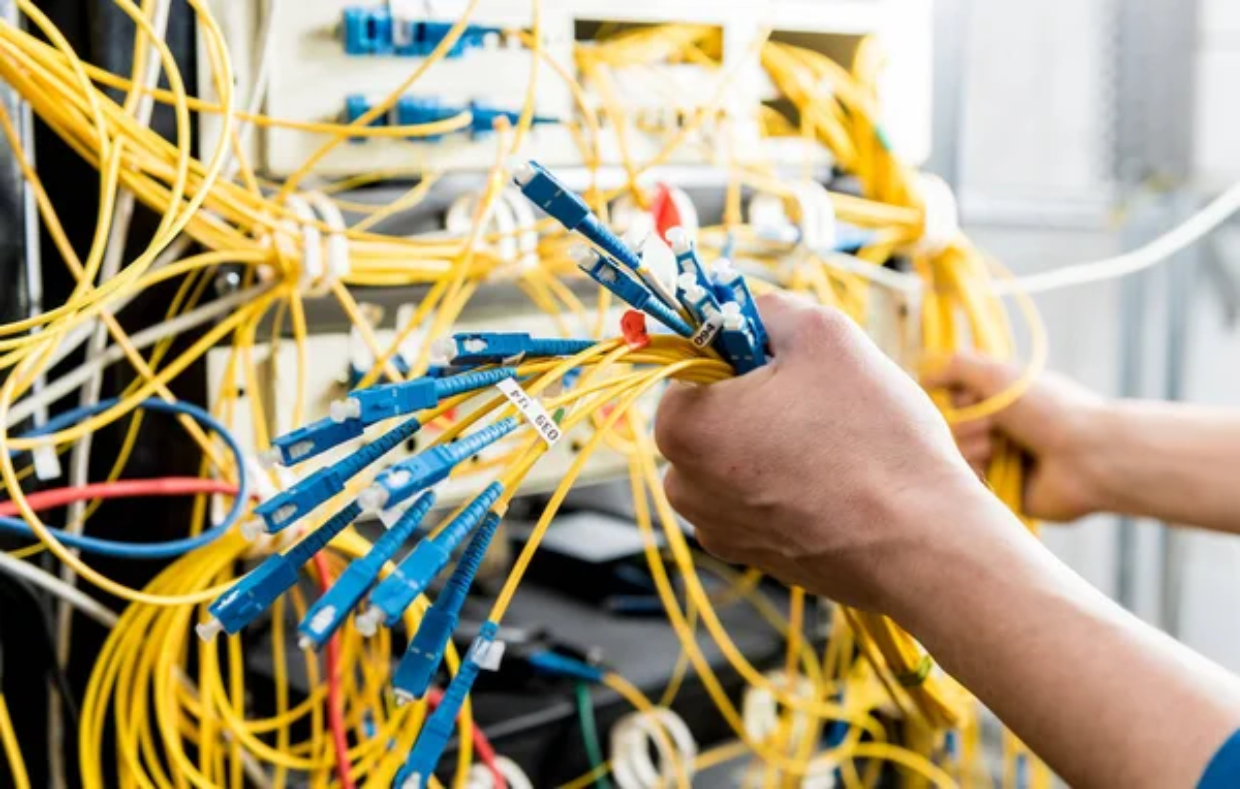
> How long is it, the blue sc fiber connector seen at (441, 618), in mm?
Around 52 millimetres.
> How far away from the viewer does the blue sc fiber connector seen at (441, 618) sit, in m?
Around 0.49 metres.
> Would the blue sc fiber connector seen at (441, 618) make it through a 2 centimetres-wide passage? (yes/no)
Yes.
